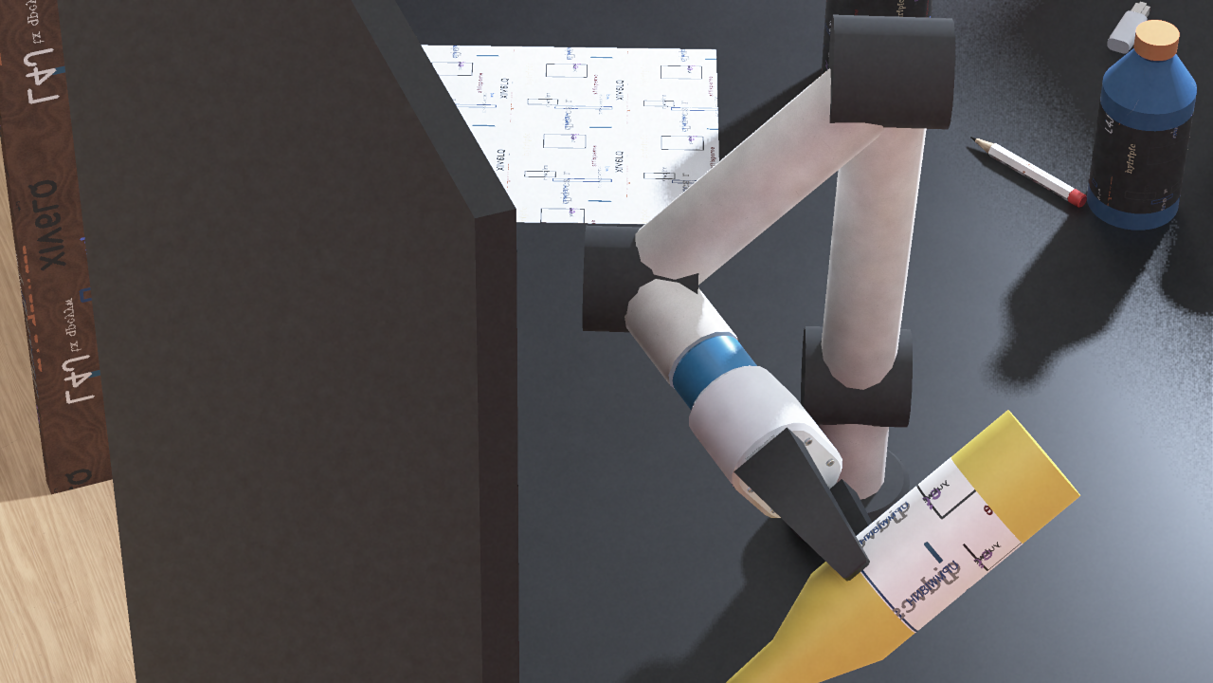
[INFO] 3D distance between the plug at (1128,28) and the pencil at (1033,173): 0.2m.
[INFO] 3D distance between the bottle at (1142,133) and the spot at pixel (81,522): 1.3m.
[INFO] depth to the bottle at (1142,133): 2.3m.
[INFO] camera range to the pencil at (1033,173): 2.4m.
[INFO] the spot at pixel (44,616) distance from the spot at pixel (816,383): 1.3m.
[INFO] depth at the spot at pixel (1051,388): 2.3m.
[INFO] camera range to the plug at (1128,28): 2.6m.
[INFO] d(the spot at pixel (688,154), the spot at pixel (1169,267)): 0.4m.
